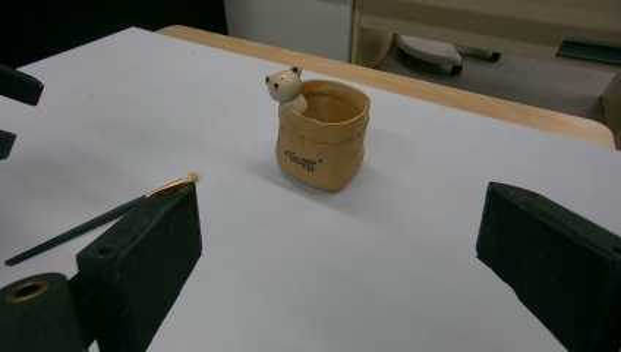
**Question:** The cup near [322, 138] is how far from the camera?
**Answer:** Around 25.4 cm.

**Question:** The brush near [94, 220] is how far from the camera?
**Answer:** Around 27.2 cm.

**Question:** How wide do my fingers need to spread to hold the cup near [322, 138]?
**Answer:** 7.4 cm wide.

